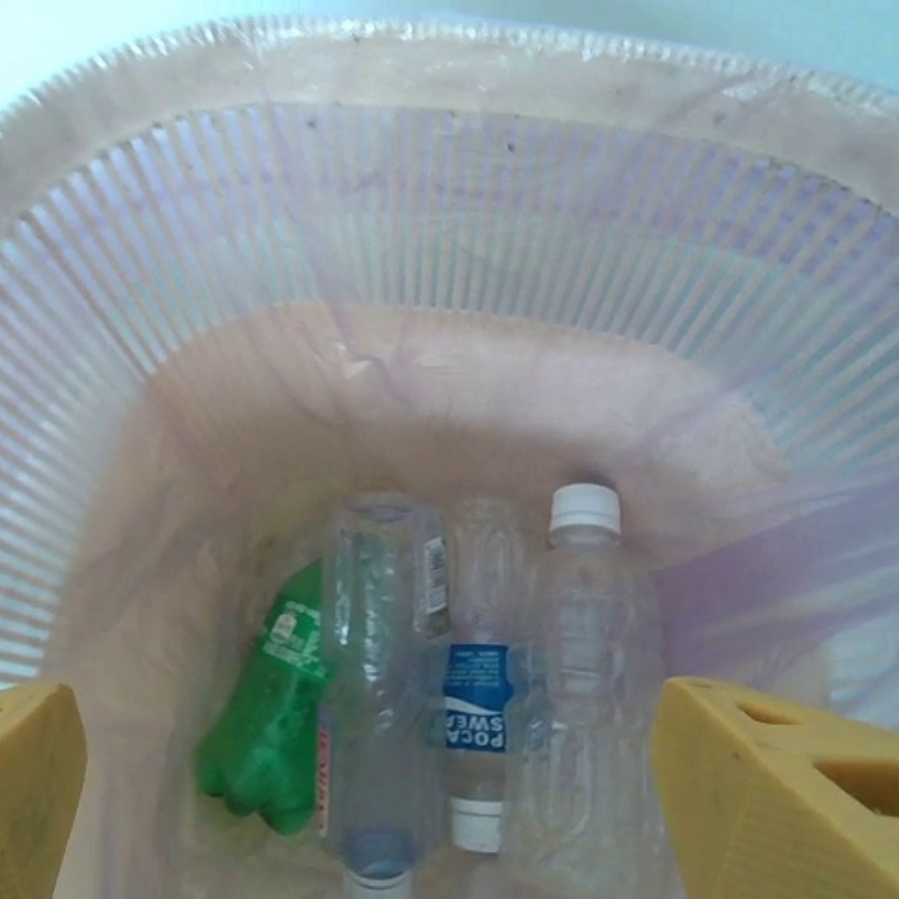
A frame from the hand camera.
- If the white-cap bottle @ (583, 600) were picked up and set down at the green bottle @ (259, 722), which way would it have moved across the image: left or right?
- Left
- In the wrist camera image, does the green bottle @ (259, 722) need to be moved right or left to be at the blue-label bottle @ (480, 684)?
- Right
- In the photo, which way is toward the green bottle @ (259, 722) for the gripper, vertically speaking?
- Down
